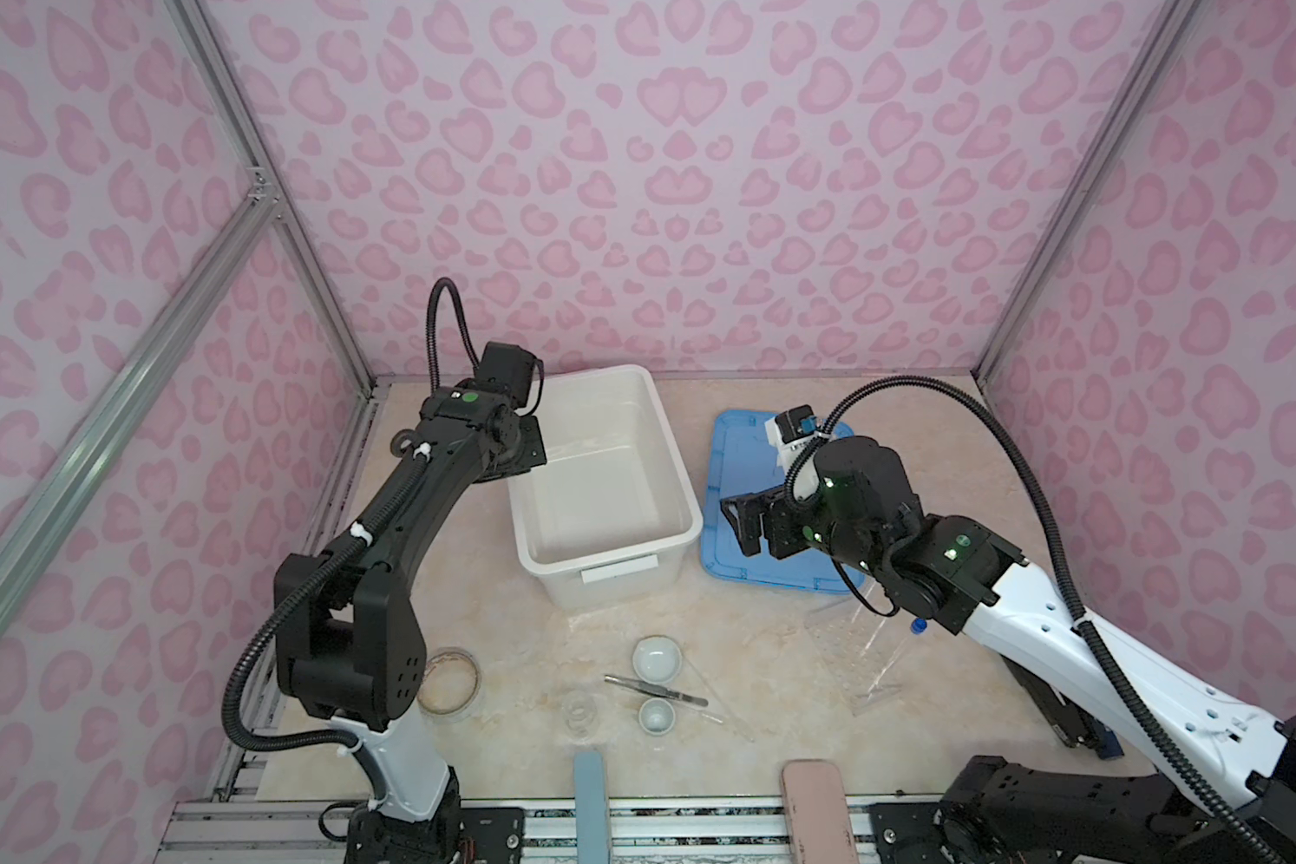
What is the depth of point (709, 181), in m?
0.98
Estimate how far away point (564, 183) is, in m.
0.98
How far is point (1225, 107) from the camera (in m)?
0.75
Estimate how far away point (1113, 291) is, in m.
0.95
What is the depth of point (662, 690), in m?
0.86
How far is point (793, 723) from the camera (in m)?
0.84
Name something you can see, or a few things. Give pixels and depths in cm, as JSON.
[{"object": "small white ceramic dish", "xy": [657, 716], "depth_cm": 83.2}, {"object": "glass stirring rod", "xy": [698, 671], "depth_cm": 88.0}]
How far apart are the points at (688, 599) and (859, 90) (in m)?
0.75
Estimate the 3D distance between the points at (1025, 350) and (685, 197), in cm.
67.2
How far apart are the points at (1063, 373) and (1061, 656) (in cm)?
75.8
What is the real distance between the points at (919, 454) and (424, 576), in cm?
83.3
